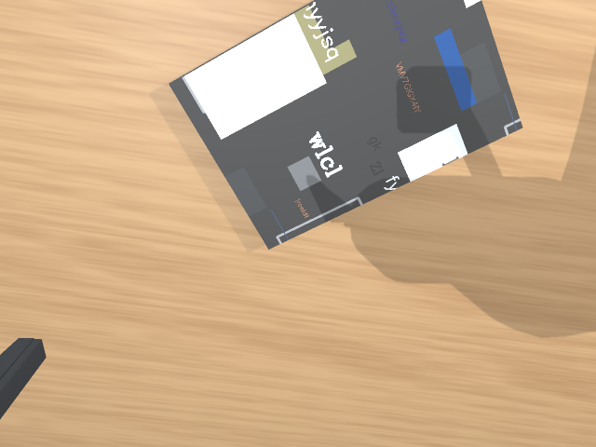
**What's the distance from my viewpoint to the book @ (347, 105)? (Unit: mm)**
335

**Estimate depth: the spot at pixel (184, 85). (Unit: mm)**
328

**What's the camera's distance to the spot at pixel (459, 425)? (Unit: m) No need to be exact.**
0.48

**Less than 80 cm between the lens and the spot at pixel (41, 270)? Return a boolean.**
true

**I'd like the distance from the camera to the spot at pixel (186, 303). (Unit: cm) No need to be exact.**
42

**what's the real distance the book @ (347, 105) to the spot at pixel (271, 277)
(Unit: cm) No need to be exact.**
17

